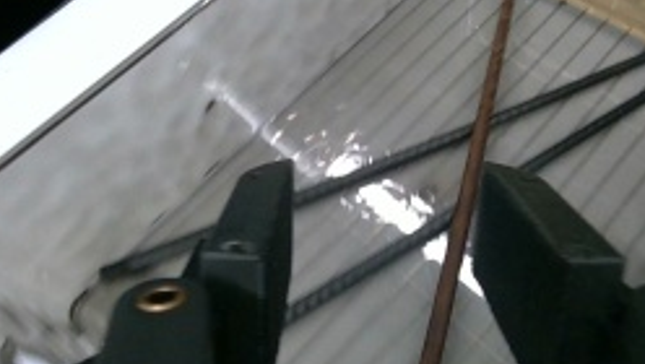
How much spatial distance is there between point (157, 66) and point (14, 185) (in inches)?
2.23

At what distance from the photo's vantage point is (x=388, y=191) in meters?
0.220

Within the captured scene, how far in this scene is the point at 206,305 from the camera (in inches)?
2.68

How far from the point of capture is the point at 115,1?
302 mm

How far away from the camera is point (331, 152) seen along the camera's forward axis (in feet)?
0.764

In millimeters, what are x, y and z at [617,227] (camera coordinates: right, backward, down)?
(104, -198, 16)

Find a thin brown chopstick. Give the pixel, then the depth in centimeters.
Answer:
(492,76), 23.3 centimeters

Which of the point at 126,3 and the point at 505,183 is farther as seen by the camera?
the point at 126,3

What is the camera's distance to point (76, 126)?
175mm

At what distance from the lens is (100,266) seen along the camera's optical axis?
0.721 feet

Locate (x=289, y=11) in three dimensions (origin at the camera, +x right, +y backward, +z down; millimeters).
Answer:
(-12, -214, -65)

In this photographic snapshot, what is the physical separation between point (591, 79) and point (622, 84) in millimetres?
12

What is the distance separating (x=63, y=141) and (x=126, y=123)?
0.021 meters

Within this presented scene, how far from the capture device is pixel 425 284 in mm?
201

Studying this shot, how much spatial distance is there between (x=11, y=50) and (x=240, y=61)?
16.0 centimetres

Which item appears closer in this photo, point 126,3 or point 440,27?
point 440,27

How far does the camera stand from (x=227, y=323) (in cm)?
7.4

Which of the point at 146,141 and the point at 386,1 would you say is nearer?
the point at 146,141
